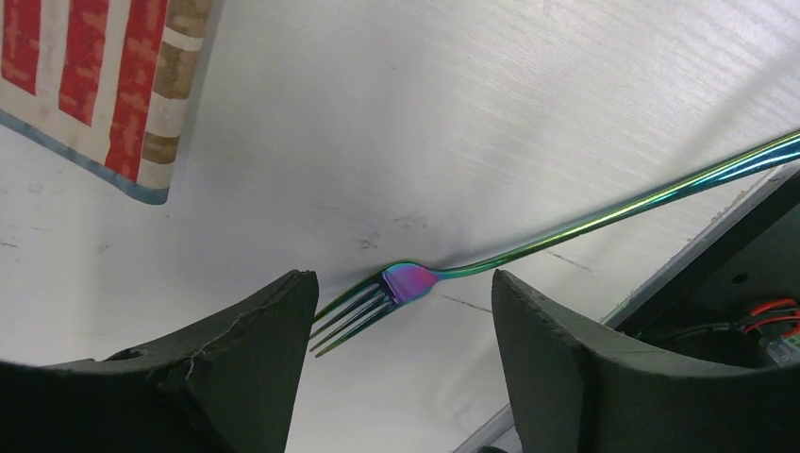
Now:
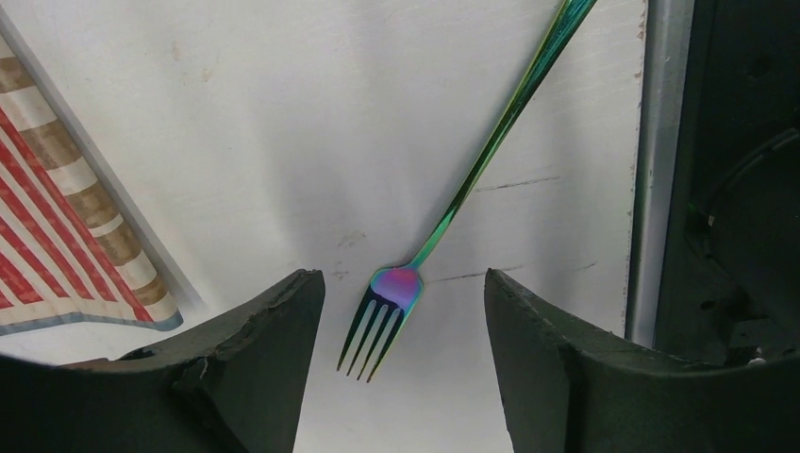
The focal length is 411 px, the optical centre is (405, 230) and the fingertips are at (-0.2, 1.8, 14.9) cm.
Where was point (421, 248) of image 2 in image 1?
[460, 267]
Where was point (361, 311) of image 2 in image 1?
[358, 288]
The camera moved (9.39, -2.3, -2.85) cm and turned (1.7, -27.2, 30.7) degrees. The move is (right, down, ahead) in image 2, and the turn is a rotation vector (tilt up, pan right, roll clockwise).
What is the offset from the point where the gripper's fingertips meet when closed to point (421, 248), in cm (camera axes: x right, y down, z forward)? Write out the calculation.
Same point in image 1: (460, 267)
Lens distortion: small
Without the rotation = (460, 267) rotated by (-1.7, 27.2, -30.7) degrees = (699, 188)
Shift in x = 699 - 421 = 278 px
Pixels from centre = 699 - 405 = 294 px
Depth = (focal length · move right - pixels from centre · move ahead) / shift = (411 · 9.39 - 294 · (-2.85)) / 278 = (3859.29 - (-837.9)) / 278 = 4697.19 / 278 = 16.9 cm
Right of the camera = (x - centre x) · depth / focal length = (421 - 405) · 16.9 / 411 = 0.7 cm
Down from the camera = (y - centre y) · depth / focal length = (248 - 230) · 16.9 / 411 = 0.7 cm
Offset = (right, down, depth) - fingertips = (0.7, 0.7, 16.9) - (-0.2, 1.8, 14.9) = (0.9, -1.1, 2.0) cm
Between the fingers? no
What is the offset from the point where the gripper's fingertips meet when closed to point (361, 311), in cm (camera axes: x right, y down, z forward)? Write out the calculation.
Same point in image 1: (358, 288)
Lens distortion: small
Without the rotation = (358, 288) rotated by (-1.7, 27.2, -30.7) degrees = (595, 268)
Shift in x = 595 - 361 = 234 px
Pixels from centre = 595 - 405 = 190 px
Depth = (focal length · move right - pixels from centre · move ahead) / shift = (411 · 9.39 - 190 · (-2.85)) / 234 = (3859.29 - (-541.5)) / 234 = 4400.79 / 234 = 18.8 cm
Right of the camera = (x - centre x) · depth / focal length = (361 - 405) · 18.8 / 411 = -2.0 cm
Down from the camera = (y - centre y) · depth / focal length = (311 - 230) · 18.8 / 411 = 3.7 cm
Offset = (right, down, depth) - fingertips = (-2.0, 3.7, 18.8) - (-0.2, 1.8, 14.9) = (-1.8, 1.9, 3.9) cm
Between the fingers? no
